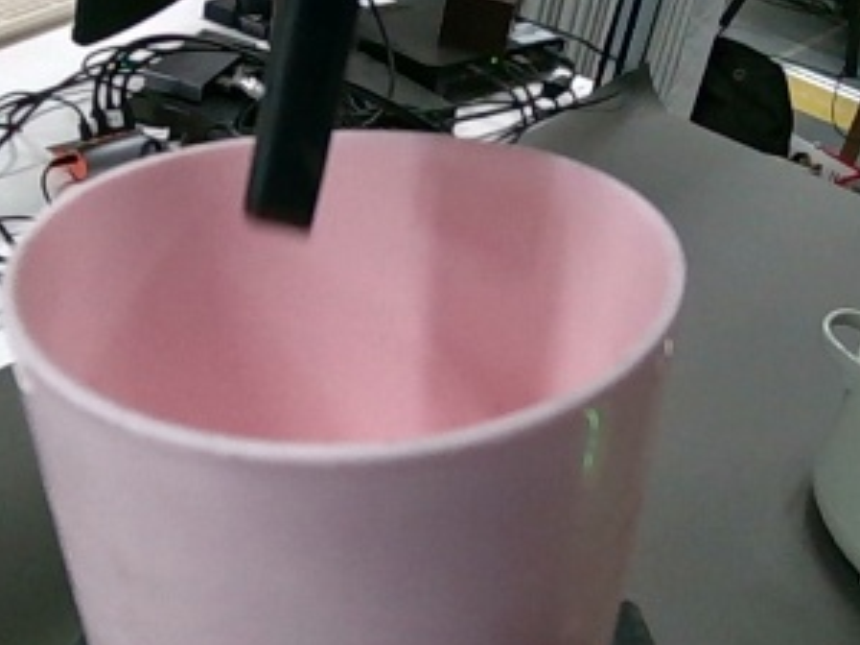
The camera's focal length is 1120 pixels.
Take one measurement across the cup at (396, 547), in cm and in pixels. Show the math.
Real size ≈ 5.6 cm
Opposite edges: (61, 547), (628, 547)
Size in pixels = 628 − 61 = 567 px
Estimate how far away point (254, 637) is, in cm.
9.8
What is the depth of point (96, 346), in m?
0.13
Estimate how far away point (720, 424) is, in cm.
85.2
